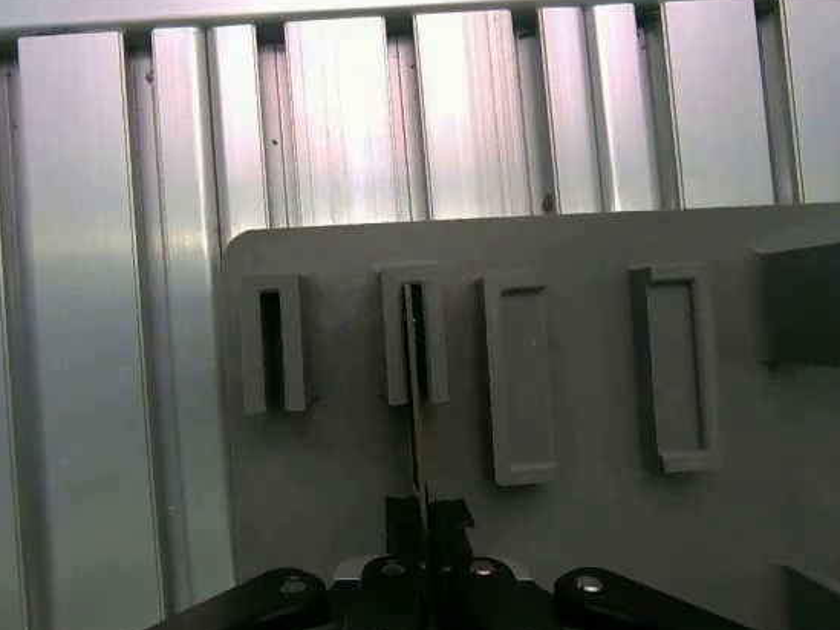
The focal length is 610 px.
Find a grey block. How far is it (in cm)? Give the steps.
Location: (819, 285)
Edge pixels: (818, 244), (820, 363)
Span in the image = √((820 − 818)² + (363 − 244)²) = 119 px
Physical span ≈ 3.2 cm
Depth = focal length × physical span / span in the image = 610 × 3.2 / 119 = 16.4 cm
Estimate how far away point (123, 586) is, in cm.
17.7
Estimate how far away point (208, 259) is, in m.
0.182
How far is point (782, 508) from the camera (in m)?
0.180
